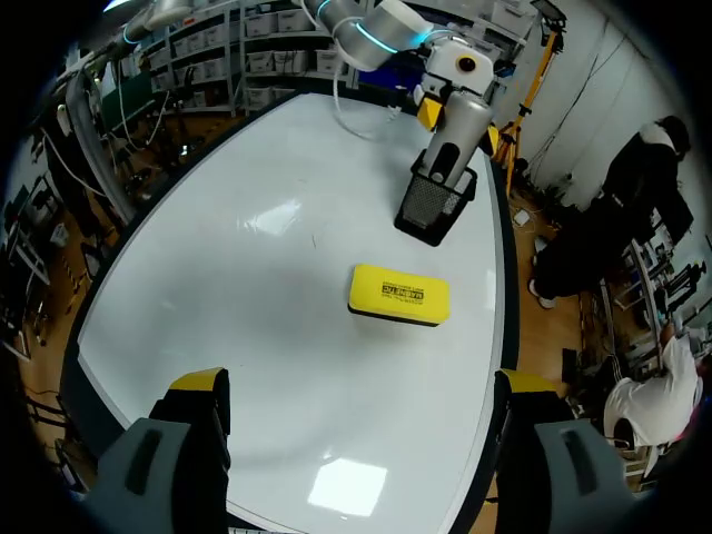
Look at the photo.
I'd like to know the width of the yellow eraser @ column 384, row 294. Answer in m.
0.051 m.

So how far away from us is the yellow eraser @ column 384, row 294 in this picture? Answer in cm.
24.1 cm.

